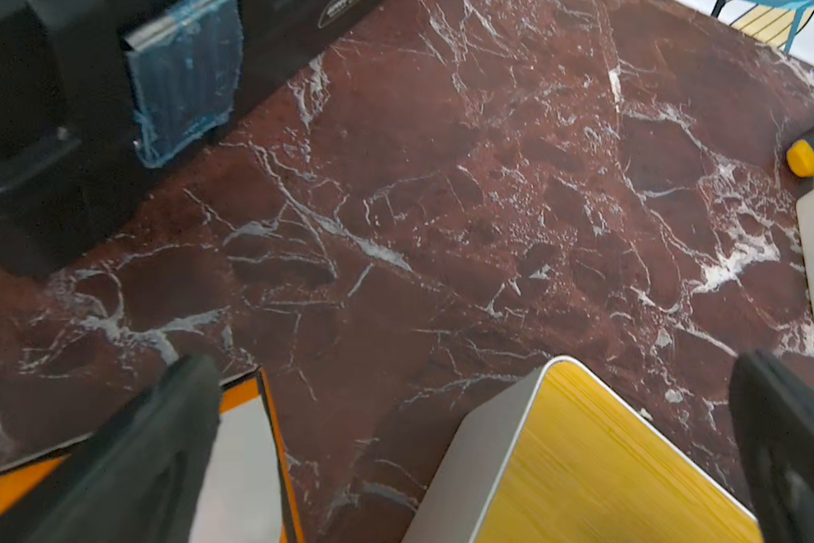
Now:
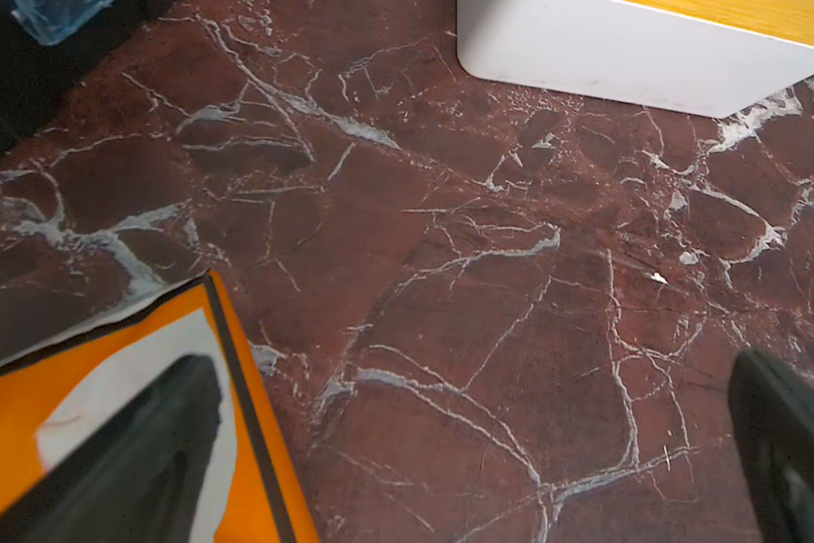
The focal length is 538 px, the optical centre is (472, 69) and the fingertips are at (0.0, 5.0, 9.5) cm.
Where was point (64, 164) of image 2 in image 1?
[128, 267]
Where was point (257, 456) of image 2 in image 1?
[289, 542]
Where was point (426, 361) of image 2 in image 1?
[425, 480]
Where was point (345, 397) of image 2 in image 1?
[349, 509]
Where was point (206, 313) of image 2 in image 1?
[261, 403]
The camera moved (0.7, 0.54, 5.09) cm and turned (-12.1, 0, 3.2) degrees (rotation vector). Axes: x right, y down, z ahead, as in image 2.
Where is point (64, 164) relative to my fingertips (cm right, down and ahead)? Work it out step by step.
Same point in image 1: (128, 267)
Lens distortion: small
Corrected for the turn = (128, 267) rotated by (12.1, 0, -3.2) degrees = (155, 163)
Parallax in x = 155 − 64 = 91 px
Pixels from centre = 155 − 472 = -317 px
Depth = (focal length × move right − pixels from centre × move ahead) ÷ parallax = (538 × 0.7 − (-317) × 5.09) ÷ 91 = (376.6 − (-1613.53)) ÷ 91 = 1990.13 ÷ 91 = 21.9 cm
Right of the camera ≈ -16.6 cm
Down from the camera ≈ 3.6 cm
From the fingertips = (right, down, depth) − fingertips = (-16.6, 3.6, 21.9) − (0.0, 5.0, 9.5) = (-16.6, -1.4, 12.4) cm
Is that point where the fingertips would close? no
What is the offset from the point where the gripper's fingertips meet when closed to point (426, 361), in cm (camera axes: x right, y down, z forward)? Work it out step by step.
Same point in image 1: (425, 480)
Lens distortion: small, but non-square pixels can throw off triangulation
Depth ≈ 24.2 cm
Right of the camera ≈ -2.1 cm
Down from the camera ≈ 12.3 cm
From the fingertips = (right, down, depth) − fingertips = (-2.1, 12.3, 24.2) − (0.0, 5.0, 9.5) = (-2.1, 7.3, 14.7) cm
Is that point where the fingertips would close? no
